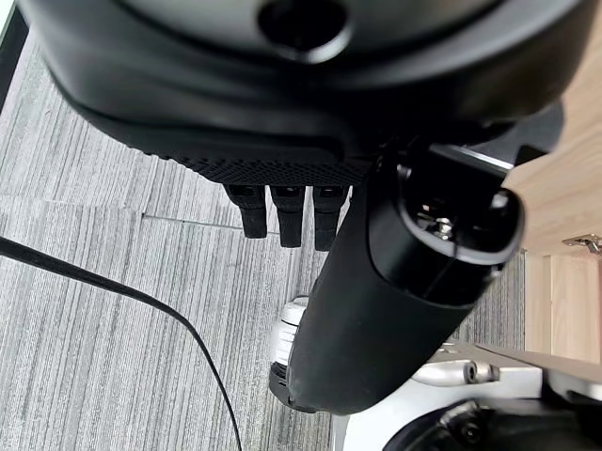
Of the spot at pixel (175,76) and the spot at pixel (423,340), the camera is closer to the spot at pixel (175,76).
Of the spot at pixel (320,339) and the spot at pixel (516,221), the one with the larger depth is the spot at pixel (320,339).
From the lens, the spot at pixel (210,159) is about 2.6 inches away.
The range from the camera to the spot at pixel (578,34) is 1.9 inches.
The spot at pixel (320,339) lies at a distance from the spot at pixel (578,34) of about 3.6 inches.
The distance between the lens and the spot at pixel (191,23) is 1.7 inches.
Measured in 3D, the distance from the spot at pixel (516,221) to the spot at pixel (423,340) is 1.4 inches.
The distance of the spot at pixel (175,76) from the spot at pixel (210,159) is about 0.8 inches.
